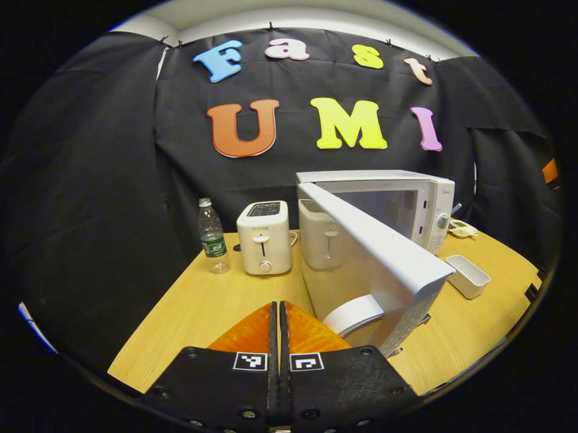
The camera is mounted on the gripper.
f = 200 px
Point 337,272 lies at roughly 18.2 centimetres from the camera.
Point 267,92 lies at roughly 67.0 centimetres from the camera.
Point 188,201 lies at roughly 74.1 centimetres from the camera.
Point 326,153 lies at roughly 77.2 centimetres from the camera.
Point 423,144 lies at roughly 75.2 centimetres from the camera.
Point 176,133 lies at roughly 63.2 centimetres from the camera.
